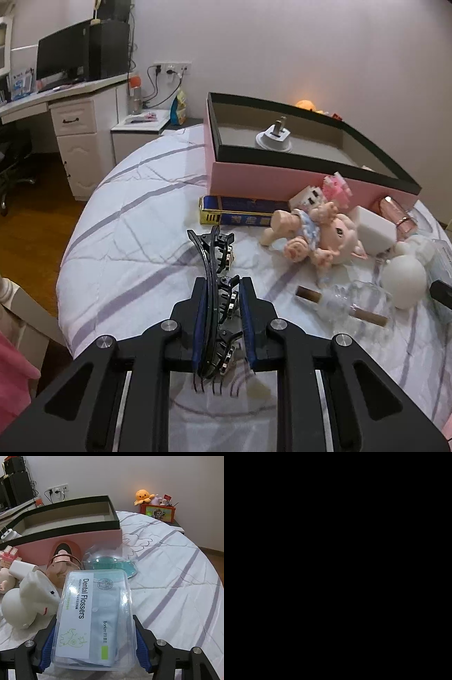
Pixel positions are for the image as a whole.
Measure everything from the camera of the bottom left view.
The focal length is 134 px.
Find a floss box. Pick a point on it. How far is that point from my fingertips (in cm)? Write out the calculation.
Where the fingertips would meet: pixel (95, 621), depth ≈ 12.9 cm
Floss box: pixel (94, 613), depth ≈ 9.7 cm
Forward = object depth − fingertip depth = 9.7 − 12.9 = -3.2 cm
Right of the fingertips ≈ -0.1 cm
Down from the fingertips ≈ -1.5 cm
Straight-line distance = √(forward² + right² + down²) = √((-3.2)² + (-0.1)² + (-1.5)²) = 3.5 cm
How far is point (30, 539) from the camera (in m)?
0.177
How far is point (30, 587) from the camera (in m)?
0.111
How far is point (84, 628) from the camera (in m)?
0.090
